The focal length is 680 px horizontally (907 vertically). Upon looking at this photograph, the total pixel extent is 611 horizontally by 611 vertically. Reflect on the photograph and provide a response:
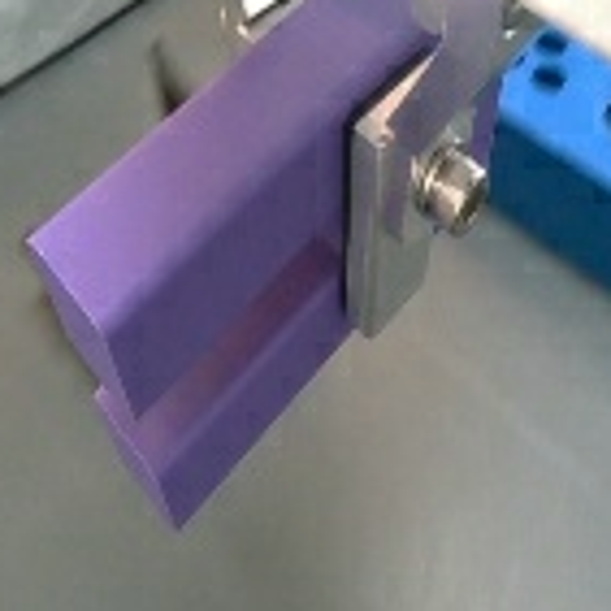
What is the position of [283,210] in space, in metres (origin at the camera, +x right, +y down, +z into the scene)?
(-0.004, -0.012, 0.113)

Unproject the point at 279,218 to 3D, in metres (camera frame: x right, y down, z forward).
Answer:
(-0.004, -0.011, 0.113)

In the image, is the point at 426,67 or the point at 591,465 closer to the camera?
the point at 426,67

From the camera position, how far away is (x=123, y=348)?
0.317ft

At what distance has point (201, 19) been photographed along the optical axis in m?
0.531

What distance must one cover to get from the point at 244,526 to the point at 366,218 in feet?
0.697

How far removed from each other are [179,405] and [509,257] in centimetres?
30.0

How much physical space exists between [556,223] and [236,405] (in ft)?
0.965

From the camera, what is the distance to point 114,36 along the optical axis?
1.728ft

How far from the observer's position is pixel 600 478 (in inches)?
12.28

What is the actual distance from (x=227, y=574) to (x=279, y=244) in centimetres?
20.9

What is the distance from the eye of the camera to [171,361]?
0.106 meters

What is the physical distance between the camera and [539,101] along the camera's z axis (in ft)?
1.228

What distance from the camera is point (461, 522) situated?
0.305 metres

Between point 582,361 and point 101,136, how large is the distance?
322 mm

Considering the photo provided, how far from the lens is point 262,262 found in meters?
0.114

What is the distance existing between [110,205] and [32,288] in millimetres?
320

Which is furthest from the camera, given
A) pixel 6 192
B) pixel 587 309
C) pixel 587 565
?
pixel 6 192

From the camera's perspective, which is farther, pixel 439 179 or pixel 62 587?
pixel 62 587

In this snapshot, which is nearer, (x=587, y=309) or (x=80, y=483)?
(x=80, y=483)

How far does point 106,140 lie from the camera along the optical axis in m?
0.462

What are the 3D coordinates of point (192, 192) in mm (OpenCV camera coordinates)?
(-17, -13, 104)

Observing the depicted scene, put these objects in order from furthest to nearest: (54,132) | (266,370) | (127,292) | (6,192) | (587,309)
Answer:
(54,132)
(6,192)
(587,309)
(266,370)
(127,292)
